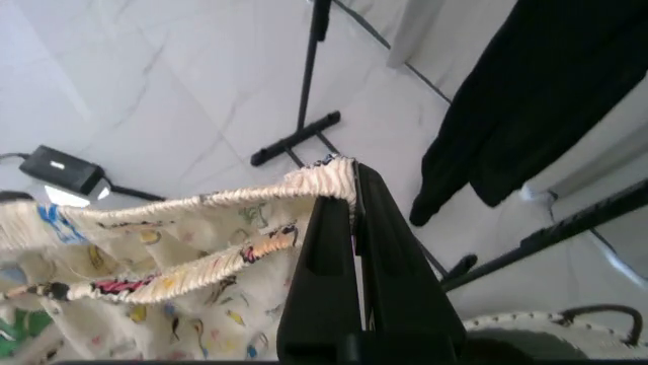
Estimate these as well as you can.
Prompt: At what distance from the camera does the surface at (339, 74) appear? Round it.
Response: Close to 1.5 m.

Prompt: Which object has the greater depth, the surface at (167, 32) or the surface at (126, 126)?
Response: That would be the surface at (167, 32).

Prompt: How much distance separates the camera from the surface at (589, 195)? Round it.
Response: Roughly 1.1 m.

Prompt: Estimate how far from the lens the surface at (154, 99) is. Round it.
Response: Somewhere near 1.2 m.

Prompt: Depth estimate for the surface at (172, 172), please. Round it.
Response: Estimated at 1.1 m.

Prompt: Give the depth of the surface at (97, 66) relative to the camera. Round it.
Response: About 1.3 m.

Prompt: Not the pixel distance, the real one: how far is the surface at (167, 32) from the surface at (126, 126)? Round it.
Response: I'd say 0.5 m.

